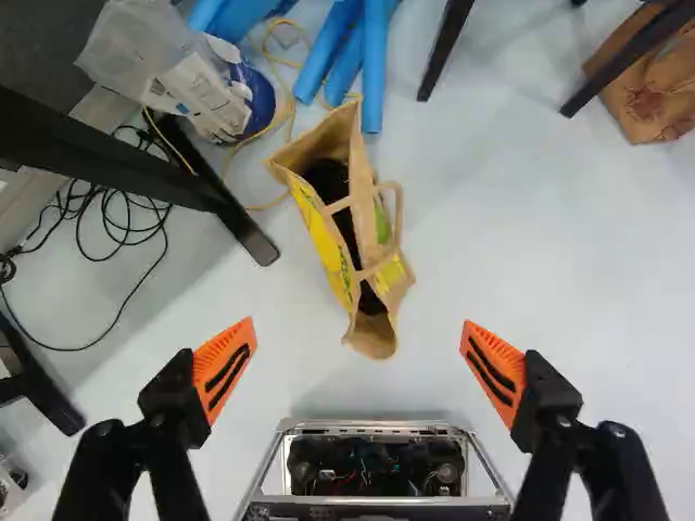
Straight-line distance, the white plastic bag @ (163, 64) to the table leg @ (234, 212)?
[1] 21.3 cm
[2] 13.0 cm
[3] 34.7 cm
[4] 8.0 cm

3

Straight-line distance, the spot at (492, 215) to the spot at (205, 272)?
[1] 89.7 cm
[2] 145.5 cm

1

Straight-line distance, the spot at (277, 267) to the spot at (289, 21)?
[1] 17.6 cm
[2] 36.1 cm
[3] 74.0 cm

3

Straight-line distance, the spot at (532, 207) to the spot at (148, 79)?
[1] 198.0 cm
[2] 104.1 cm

2

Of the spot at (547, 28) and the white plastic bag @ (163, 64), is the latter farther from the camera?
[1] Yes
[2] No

2

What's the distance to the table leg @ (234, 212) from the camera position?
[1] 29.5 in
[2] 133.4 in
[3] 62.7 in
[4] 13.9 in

1

